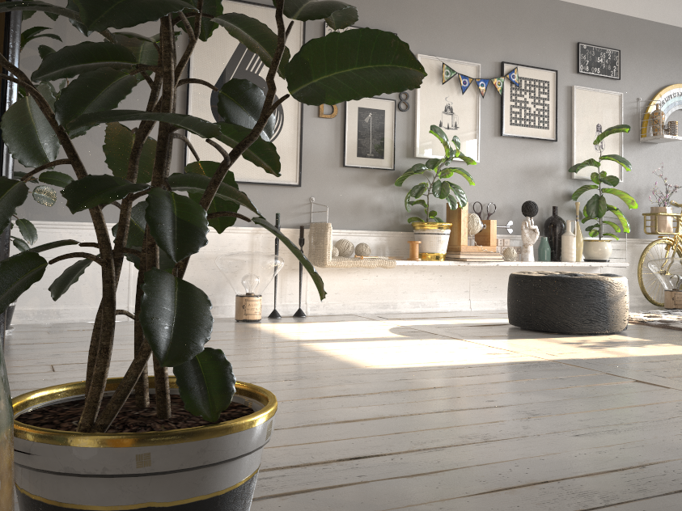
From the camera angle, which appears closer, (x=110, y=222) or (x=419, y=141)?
(x=110, y=222)

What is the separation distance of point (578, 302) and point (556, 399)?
5.98ft

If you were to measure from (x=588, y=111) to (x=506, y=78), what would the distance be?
914 millimetres

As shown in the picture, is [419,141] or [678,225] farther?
[678,225]

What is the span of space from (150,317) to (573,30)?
19.7 feet

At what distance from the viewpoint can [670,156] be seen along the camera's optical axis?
6.53 metres

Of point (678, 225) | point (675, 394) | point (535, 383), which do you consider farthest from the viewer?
point (678, 225)

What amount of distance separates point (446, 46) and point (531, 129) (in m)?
1.02

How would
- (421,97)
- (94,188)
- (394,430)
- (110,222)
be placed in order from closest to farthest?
(94,188) → (394,430) → (110,222) → (421,97)

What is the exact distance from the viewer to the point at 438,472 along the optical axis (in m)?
1.66

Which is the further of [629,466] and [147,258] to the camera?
[629,466]

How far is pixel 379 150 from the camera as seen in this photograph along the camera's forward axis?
5.21 metres

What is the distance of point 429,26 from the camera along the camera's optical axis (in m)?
5.39

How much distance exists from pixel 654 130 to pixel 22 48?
516 cm

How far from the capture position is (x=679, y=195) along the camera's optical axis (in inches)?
259

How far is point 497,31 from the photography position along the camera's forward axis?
5.66 m

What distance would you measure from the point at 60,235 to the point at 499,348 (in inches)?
104

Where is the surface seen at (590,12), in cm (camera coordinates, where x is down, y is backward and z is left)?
(-213, -608, -220)

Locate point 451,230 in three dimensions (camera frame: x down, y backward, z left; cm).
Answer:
(-19, -535, -83)

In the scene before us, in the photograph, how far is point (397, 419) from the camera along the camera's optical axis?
213 cm

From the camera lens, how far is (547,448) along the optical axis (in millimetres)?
1858

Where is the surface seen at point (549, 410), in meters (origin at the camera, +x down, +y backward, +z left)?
(0.49, -2.28, -0.66)

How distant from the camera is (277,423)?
2.06 metres
